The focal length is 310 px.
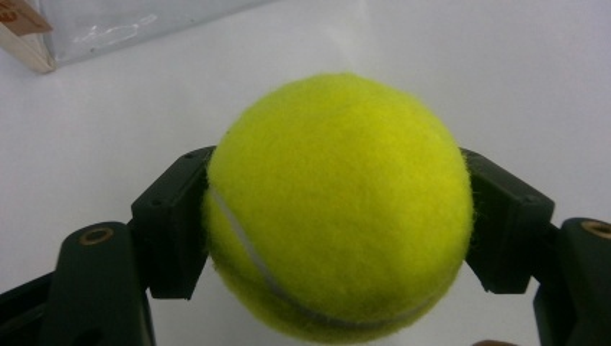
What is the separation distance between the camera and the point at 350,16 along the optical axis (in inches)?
7.75

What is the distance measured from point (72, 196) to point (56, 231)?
0.072ft

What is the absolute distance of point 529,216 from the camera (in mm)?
70

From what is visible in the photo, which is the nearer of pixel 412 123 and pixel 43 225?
pixel 412 123

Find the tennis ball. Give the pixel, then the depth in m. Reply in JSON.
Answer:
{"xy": [339, 209], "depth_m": 0.065}

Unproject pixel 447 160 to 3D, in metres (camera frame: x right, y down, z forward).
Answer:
(0.034, -0.003, 0.074)

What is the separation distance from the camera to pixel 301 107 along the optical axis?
75mm

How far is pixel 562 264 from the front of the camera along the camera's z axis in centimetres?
6.3

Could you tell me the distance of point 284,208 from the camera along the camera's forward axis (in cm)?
6.6

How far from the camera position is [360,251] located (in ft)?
0.207

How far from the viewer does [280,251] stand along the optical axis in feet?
0.211

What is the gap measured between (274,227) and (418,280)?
3.2 centimetres

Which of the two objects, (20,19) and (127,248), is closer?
(127,248)

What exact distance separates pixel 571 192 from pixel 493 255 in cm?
15.8

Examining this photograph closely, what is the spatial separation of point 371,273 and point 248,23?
182 millimetres

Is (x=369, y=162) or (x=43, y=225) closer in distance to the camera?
(x=369, y=162)

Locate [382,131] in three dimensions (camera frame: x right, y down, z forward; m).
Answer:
(0.017, -0.009, 0.070)

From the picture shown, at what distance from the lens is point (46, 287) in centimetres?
6.4
